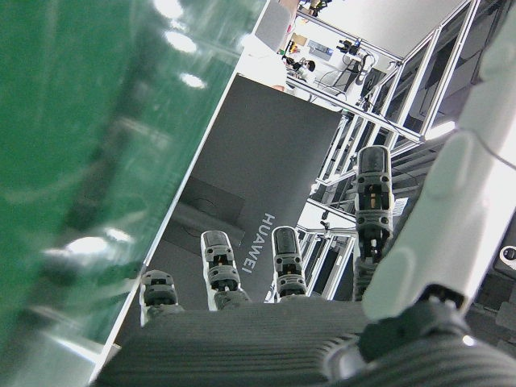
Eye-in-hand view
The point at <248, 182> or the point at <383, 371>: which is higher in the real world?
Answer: It's the point at <383, 371>.
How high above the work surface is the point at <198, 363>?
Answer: It's 4.1 centimeters up.
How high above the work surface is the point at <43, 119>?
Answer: Its height is 0.0 centimeters.
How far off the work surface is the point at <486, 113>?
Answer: It's 7.2 centimeters up.
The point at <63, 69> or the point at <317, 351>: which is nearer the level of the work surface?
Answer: It's the point at <63, 69>.
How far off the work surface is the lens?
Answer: The camera is at 3.4 centimeters.
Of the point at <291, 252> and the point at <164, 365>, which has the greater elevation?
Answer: It's the point at <291, 252>.
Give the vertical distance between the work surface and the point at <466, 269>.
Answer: Its height is 7.9 centimeters.
